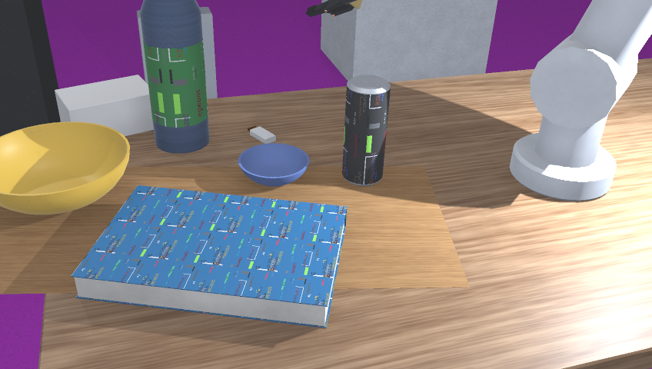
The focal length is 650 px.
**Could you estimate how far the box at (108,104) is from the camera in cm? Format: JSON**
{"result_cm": 89.3}

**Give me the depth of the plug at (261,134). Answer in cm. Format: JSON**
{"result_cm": 92.7}

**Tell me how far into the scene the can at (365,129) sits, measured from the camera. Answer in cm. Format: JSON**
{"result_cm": 78.7}

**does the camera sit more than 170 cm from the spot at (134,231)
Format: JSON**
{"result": false}

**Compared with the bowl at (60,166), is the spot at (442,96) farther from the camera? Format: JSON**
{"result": true}

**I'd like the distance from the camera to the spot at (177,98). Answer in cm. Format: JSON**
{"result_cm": 84.9}

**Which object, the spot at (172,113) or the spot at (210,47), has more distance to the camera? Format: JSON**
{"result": "spot at (210,47)"}

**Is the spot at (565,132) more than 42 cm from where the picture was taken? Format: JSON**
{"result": true}

